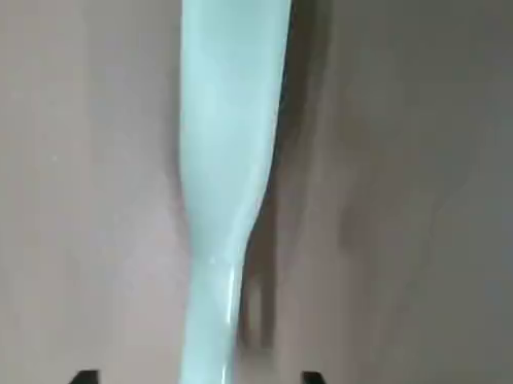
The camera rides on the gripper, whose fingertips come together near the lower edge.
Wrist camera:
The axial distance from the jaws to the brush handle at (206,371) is 0.019 meters.
